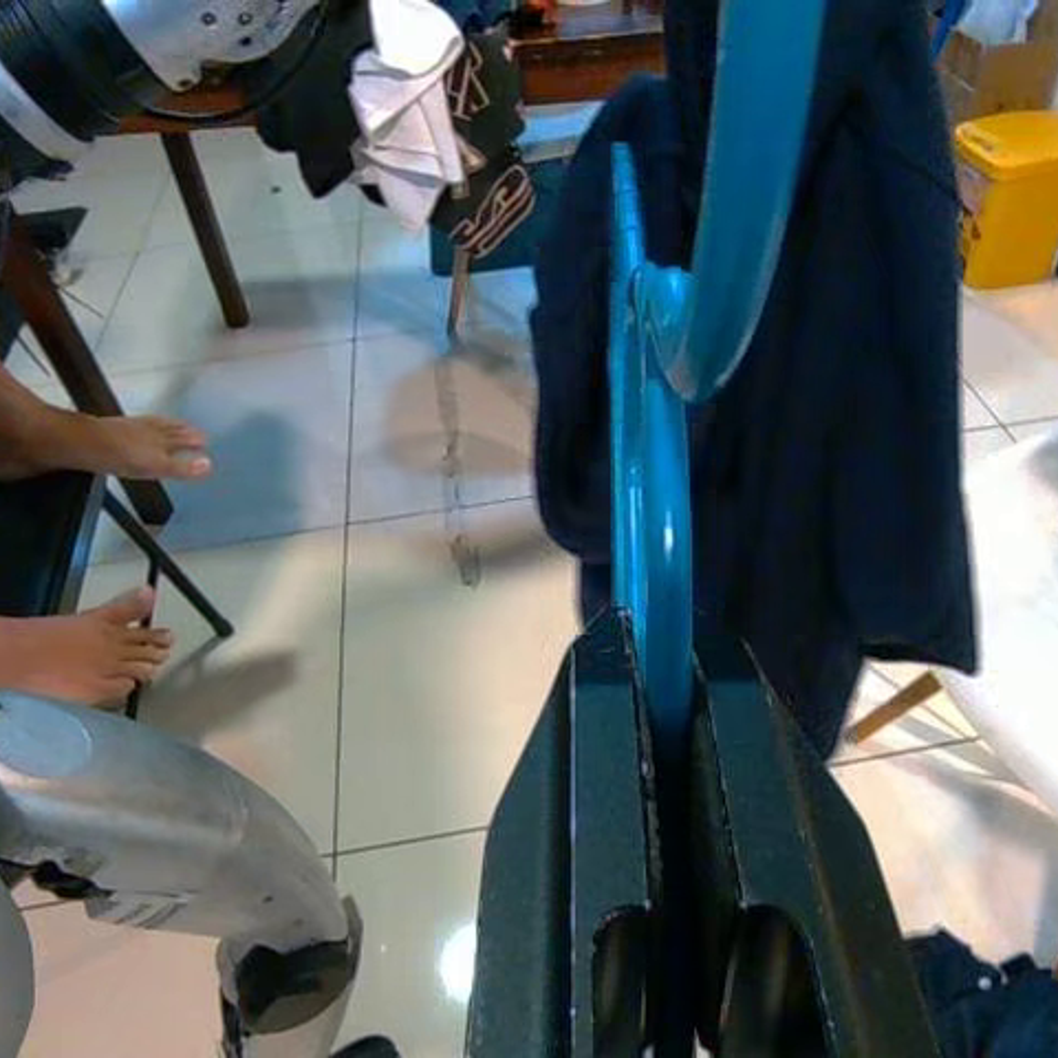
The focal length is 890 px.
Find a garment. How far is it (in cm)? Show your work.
Position in the image: (406, 148)
Edges: (356, 116), (451, 114)
Span in the image = sqrt((451 - 356)^2 + (116 - 114)^2) = 95 px
Real span: about 10.3 cm
Depth = focal length * real span / span in the image = 890 * 10.3 / 95 = 96.5 cm
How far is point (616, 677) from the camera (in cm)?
8.2
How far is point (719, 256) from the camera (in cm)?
7.0
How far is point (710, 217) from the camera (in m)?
0.069
